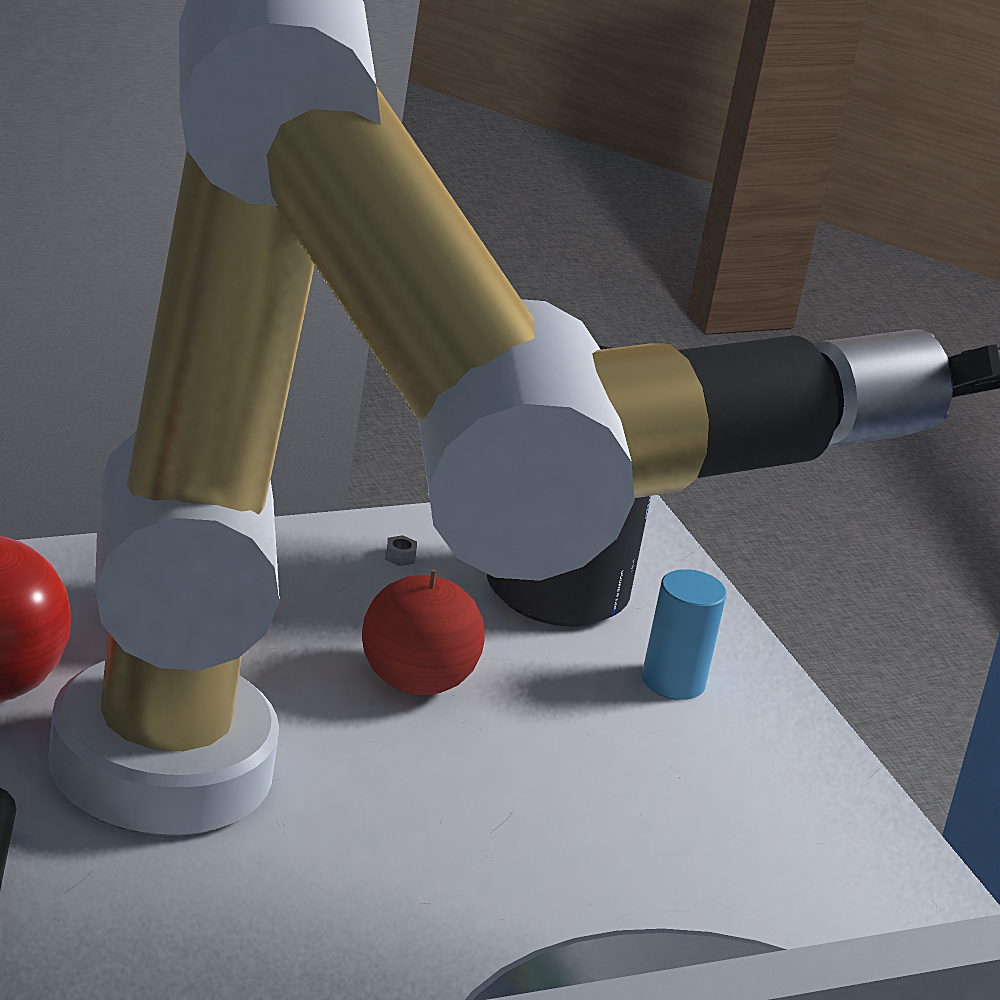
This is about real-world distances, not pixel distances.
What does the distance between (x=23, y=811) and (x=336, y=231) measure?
34.6 centimetres

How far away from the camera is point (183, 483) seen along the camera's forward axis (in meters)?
1.308

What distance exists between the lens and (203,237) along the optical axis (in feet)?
4.112

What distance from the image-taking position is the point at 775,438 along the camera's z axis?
1.237 m

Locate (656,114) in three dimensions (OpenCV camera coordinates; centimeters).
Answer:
(21.5, -52.9, 411.2)

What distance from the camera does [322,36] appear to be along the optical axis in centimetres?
119.0

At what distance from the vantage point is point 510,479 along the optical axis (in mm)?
1162

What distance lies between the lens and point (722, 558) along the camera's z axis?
3265 millimetres

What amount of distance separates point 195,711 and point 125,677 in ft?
0.116

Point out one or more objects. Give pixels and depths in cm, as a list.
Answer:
- cylinder (683, 634): 152.3 cm

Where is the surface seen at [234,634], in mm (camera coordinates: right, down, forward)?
(-118, 60, 1335)

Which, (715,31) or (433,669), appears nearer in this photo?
(433,669)

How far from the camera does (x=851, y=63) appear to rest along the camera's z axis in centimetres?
358.5

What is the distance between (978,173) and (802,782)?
2.553 m

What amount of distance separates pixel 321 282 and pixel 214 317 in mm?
1644

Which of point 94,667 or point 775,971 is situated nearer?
point 775,971

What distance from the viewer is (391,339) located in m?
1.194

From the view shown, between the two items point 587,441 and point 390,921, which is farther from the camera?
point 390,921
